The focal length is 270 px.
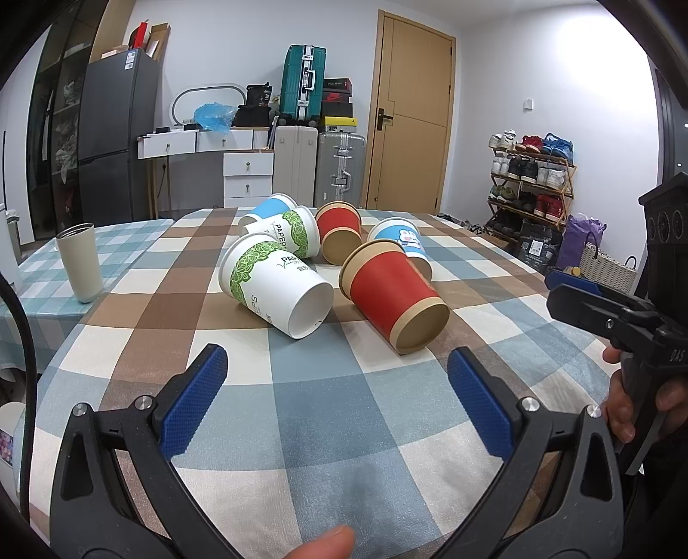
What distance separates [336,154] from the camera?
5.999 feet

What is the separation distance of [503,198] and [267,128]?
2.00 m

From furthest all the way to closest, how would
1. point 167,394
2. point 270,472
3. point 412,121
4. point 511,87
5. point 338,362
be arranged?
1. point 412,121
2. point 511,87
3. point 338,362
4. point 270,472
5. point 167,394

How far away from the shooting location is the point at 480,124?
2329 millimetres

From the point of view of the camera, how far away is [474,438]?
14.2 cm

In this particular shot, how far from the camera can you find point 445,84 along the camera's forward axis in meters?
2.47

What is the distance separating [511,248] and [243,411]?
7.177ft

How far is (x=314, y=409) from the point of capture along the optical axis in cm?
16.7

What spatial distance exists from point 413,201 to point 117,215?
3.03m

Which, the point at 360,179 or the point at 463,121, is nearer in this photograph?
the point at 360,179

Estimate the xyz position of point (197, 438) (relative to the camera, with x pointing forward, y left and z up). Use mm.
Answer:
(129, 91, -108)

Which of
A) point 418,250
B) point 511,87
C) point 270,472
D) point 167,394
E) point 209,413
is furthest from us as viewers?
point 511,87

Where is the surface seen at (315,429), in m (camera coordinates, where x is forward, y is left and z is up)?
(0.152, 0.015, -0.102)

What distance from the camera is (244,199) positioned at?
1.84 meters

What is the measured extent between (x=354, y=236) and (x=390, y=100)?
9.109ft

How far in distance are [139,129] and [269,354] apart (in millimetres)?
2370

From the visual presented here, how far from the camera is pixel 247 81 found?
1.82 metres

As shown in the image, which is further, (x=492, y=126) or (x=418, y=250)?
(x=492, y=126)

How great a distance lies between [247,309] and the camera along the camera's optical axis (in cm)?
26.7

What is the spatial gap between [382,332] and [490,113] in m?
3.09

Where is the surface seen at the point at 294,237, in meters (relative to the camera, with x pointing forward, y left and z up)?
(0.348, 0.058, 0.047)

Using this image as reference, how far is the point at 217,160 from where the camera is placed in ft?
6.60

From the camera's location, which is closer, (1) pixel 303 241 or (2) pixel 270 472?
(2) pixel 270 472
